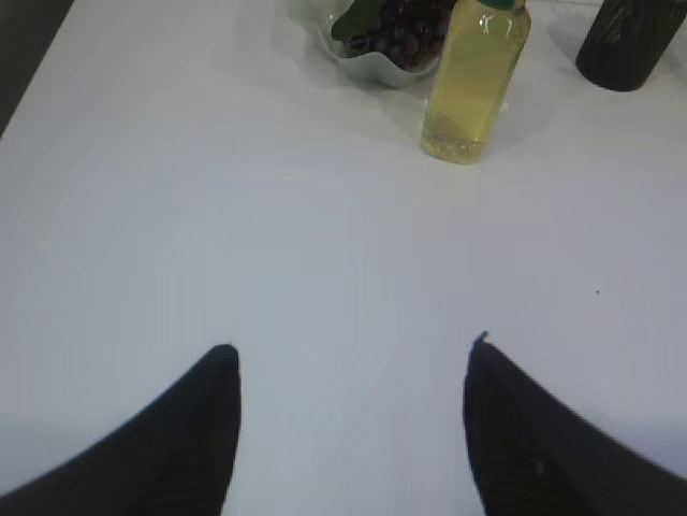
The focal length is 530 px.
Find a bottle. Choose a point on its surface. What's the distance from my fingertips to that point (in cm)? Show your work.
Where the fingertips would meet: at (353, 379), depth ≈ 12.0 cm
Bottle: at (487, 34), depth ≈ 39.3 cm
Ahead = object depth - fingertip depth = 39.3 - 12.0 = 27.3 cm
Right of the fingertips ≈ 10.5 cm
Down from the fingertips ≈ -18.4 cm
Straight-line distance = √(ahead² + right² + down²) = √(27.3² + 10.5² + (-18.4)²) = 34.6 cm
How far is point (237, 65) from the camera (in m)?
0.554
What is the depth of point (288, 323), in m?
0.386
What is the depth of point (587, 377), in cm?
37.7
